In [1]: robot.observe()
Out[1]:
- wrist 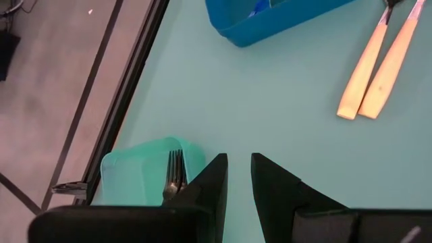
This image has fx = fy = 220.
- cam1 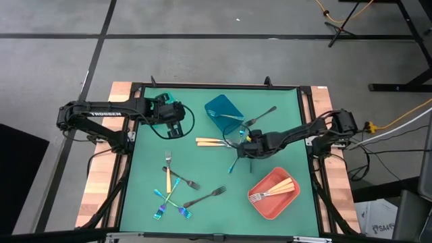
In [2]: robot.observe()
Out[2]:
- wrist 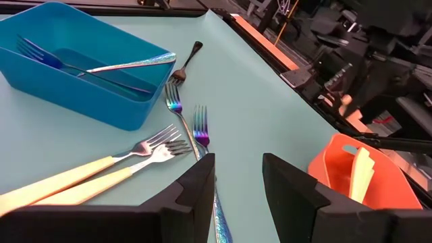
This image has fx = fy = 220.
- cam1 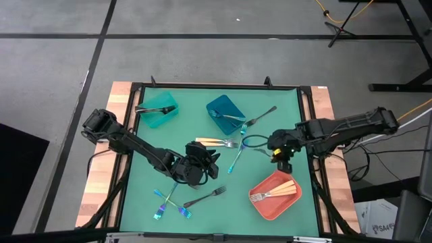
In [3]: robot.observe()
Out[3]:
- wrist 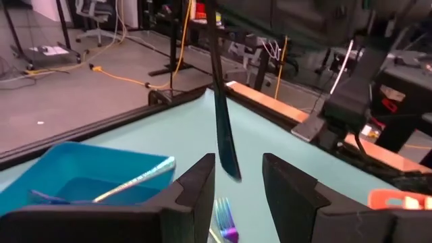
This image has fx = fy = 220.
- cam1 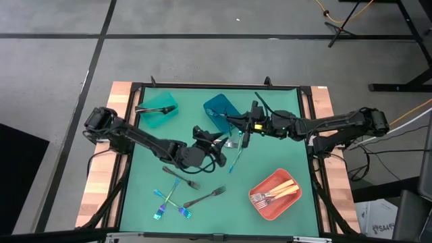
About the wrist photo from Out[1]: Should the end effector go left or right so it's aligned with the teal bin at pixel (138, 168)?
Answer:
That's left.
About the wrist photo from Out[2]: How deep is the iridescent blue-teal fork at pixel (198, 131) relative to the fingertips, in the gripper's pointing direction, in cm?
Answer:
Close to 21.7 cm.
